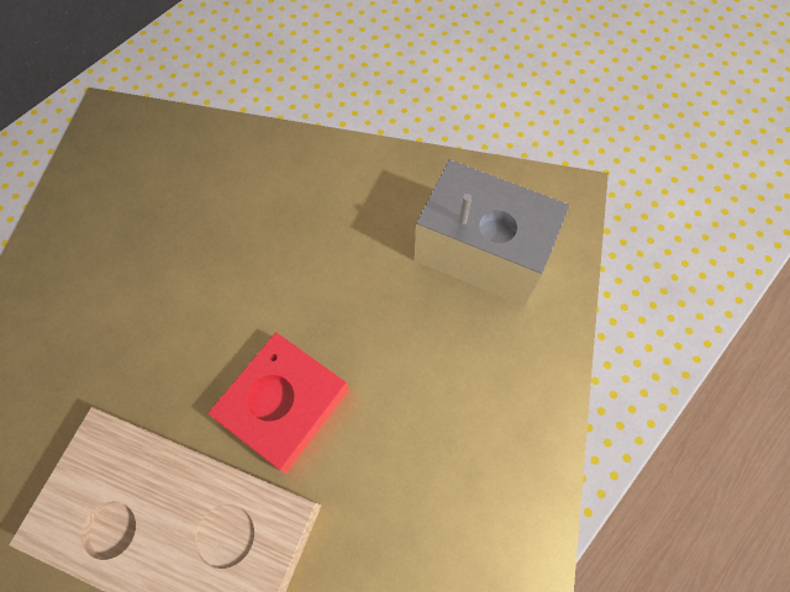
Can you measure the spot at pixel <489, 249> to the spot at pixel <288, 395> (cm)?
15.9 cm

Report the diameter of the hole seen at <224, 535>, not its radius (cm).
3.4 cm

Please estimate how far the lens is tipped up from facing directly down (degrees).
22°

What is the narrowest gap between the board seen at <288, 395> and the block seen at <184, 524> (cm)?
0.9 cm

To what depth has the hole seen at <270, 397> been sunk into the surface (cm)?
1.1 cm

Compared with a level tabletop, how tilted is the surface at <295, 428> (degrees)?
0°

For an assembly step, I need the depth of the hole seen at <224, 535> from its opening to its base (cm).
0.4 cm

